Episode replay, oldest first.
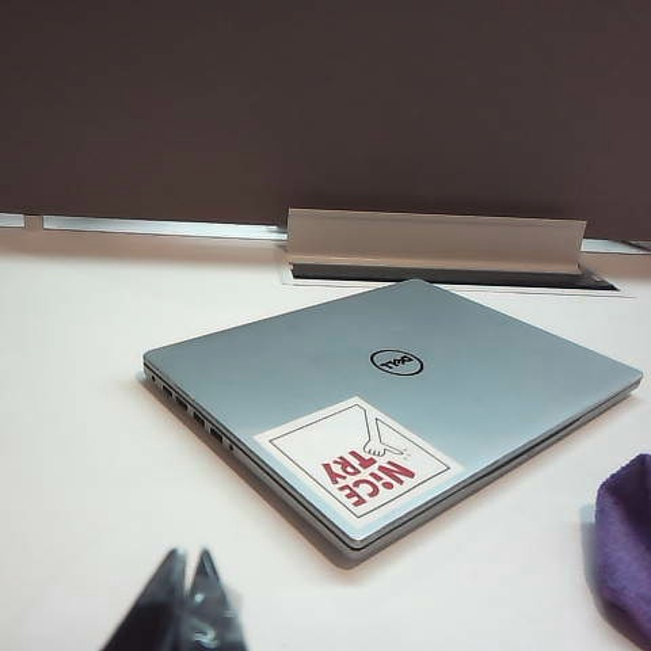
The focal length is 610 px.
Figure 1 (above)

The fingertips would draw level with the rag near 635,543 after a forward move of 0.164 m.
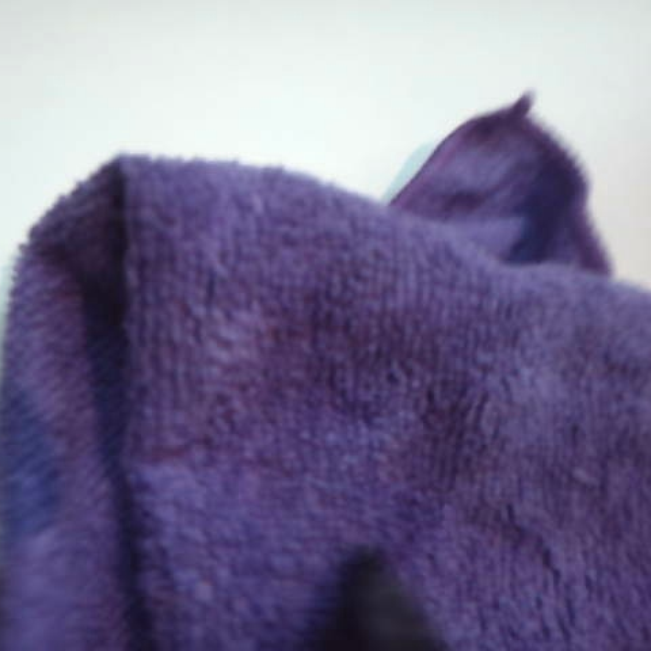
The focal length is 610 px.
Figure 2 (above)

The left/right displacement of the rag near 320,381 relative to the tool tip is 0.021 m right.
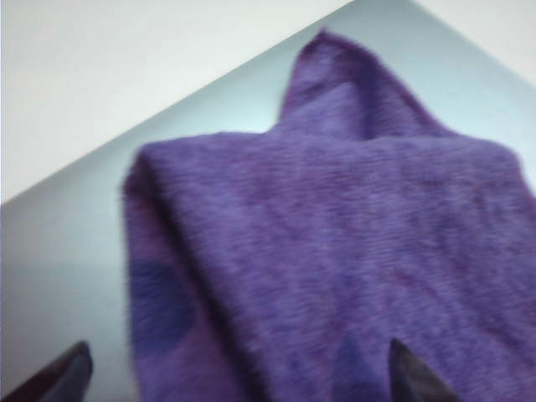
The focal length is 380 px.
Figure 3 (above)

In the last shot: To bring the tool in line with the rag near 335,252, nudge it right.
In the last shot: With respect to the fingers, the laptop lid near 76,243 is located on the left.
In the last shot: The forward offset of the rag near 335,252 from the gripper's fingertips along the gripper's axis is 0.040 m.
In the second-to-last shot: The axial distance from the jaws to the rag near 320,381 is 0.019 m.
